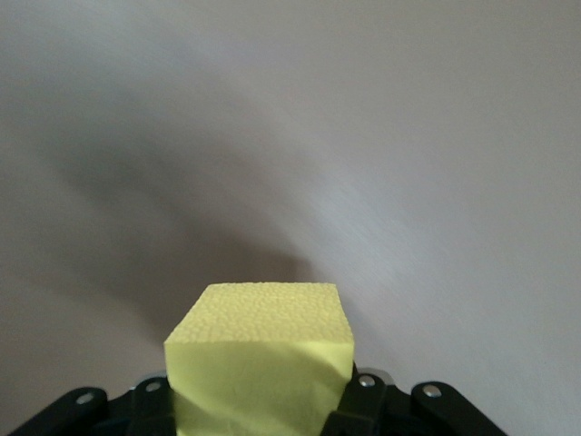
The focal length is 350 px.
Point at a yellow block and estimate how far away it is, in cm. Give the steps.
Pixel: (259, 356)
Edges: (166, 359), (352, 359)
Span in the image = 352 - 166 = 186 px
Physical span: about 5.6 cm
Depth = focal length * physical span / span in the image = 350 * 5.6 / 186 = 10.5 cm
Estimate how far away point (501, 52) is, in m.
0.189
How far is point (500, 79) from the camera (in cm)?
19.0
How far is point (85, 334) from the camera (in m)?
0.190
